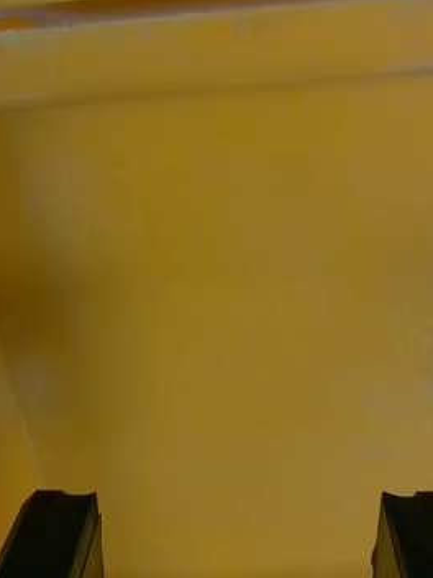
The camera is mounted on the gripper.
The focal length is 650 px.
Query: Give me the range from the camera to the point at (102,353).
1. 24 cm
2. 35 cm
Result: 1
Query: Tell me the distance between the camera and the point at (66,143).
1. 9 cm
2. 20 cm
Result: 2
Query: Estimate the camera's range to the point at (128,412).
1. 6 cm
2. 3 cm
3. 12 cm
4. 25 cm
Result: 4
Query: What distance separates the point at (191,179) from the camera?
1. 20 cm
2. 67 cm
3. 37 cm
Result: 1
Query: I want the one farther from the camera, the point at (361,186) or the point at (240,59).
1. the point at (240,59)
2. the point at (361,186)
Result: 2
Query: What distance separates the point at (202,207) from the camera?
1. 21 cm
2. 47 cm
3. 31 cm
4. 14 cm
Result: 1
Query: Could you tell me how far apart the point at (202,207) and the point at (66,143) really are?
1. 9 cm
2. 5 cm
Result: 2
